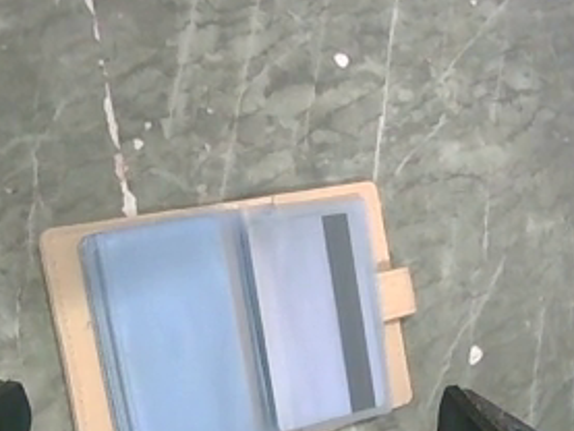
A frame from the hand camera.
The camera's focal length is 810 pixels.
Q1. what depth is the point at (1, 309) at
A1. Roughly 0.280m.

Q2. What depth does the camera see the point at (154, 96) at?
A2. It's roughly 0.324m from the lens.

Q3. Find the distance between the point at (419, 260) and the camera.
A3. It's roughly 0.395m from the lens.

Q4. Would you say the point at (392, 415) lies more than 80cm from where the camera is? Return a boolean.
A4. False

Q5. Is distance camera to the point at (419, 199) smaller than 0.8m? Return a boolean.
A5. True

